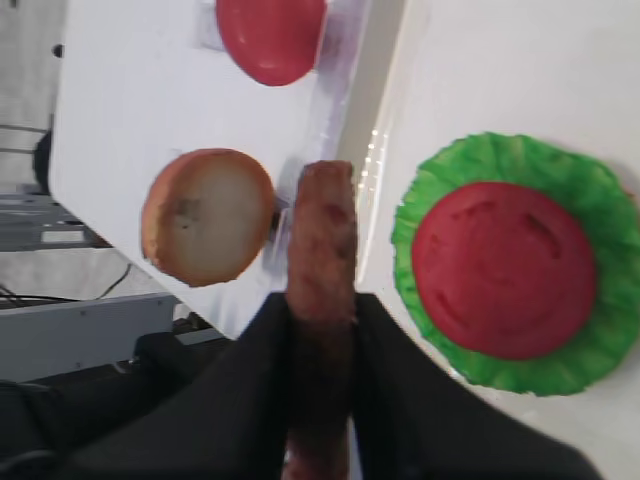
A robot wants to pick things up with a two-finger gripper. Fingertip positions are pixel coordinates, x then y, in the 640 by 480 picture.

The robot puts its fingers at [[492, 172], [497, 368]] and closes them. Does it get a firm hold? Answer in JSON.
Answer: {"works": true}

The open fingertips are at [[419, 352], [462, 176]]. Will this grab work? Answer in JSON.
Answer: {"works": false, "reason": "slips"}

